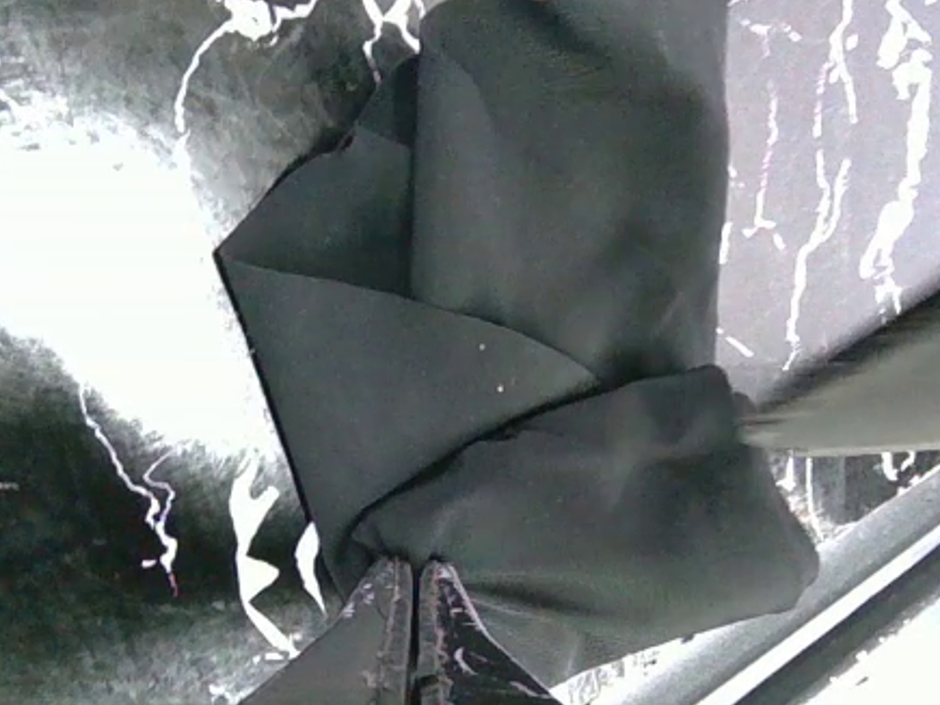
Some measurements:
Query: How far must the arm move sideways so the gripper is aligned with the black fabric located at <474, 293>? Give it in centimeters. Roughly is fine.
Result: right 1
Query: How far is it, along the gripper's heading, from the fingertips to the black fabric located at <474, 293>? Give it in centimeters. Roughly is fine. Leave out the unit.
Result: 4
